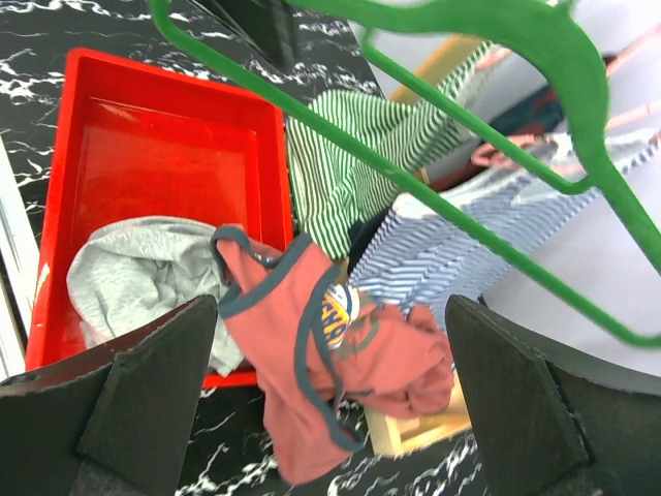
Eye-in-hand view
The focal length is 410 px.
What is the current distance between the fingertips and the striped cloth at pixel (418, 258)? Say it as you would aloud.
thirty-nine centimetres
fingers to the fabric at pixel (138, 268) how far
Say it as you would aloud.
forty centimetres
